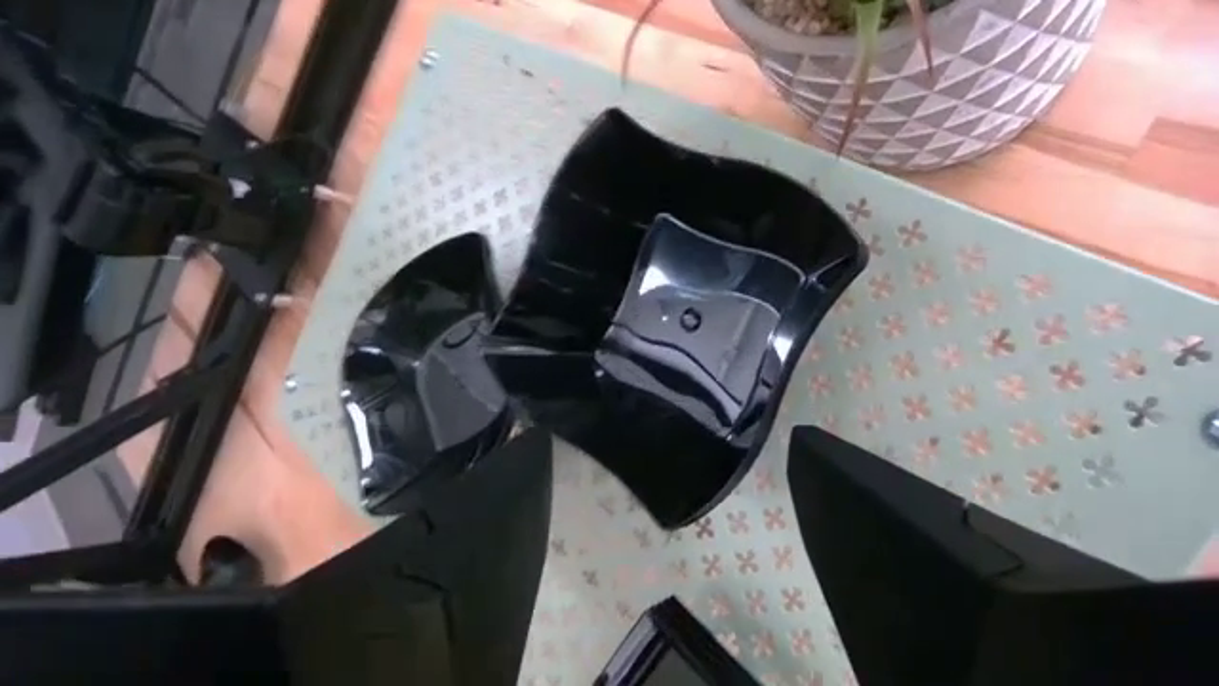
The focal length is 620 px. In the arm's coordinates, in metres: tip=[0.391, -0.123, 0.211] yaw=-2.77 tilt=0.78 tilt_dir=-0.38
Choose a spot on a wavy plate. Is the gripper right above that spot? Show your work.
Wavy plate: pixel (667, 343)
Going straight down, the gripper lands at: (778, 444)
Error right in the picture ~ -0.039 m
Error up in the picture ~ 0.029 m
Picture right, in the arm's axes = (cos(yaw), sin(yaw)) = (cos(-2.77), sin(-2.77)) = (-0.932, -0.363)
Picture up, in the arm's axes = (-sin(yaw), cos(yaw)) = (0.363, -0.932)
Move = error right * picture right + error up * picture up = -0.039 * (-0.932, -0.363) + 0.029 * (0.363, -0.932) = (0.047, -0.013) m
New position = tip + move = (0.391, -0.123) + (0.047, -0.013) = (0.438, -0.136) m
Distance to move = sqrt(0.047**2 + (-0.013)**2) = 0.049 m
Lined up (within 0.02 m)? 0.049 >= 0.02, so no
